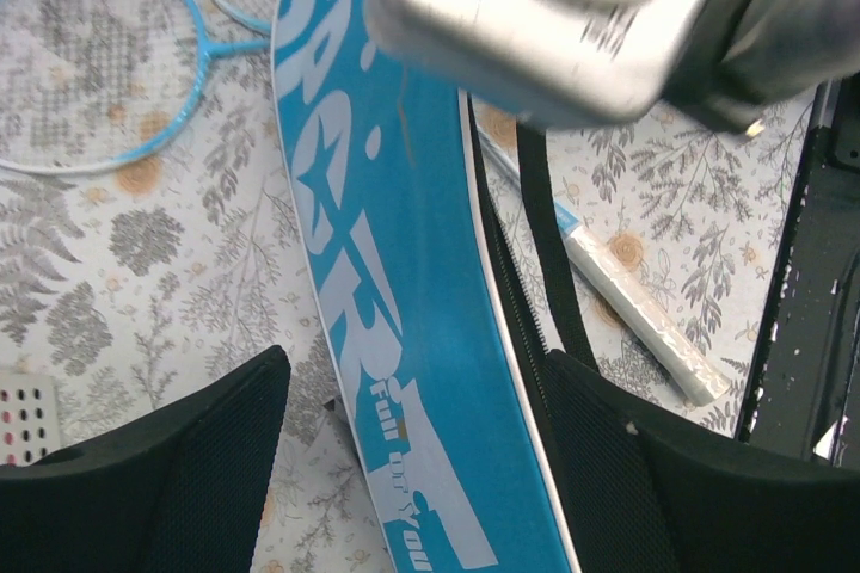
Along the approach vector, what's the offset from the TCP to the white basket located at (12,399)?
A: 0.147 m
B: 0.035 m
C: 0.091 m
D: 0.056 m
C: 0.091 m
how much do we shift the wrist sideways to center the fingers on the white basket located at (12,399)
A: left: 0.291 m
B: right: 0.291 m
A: left: 0.291 m
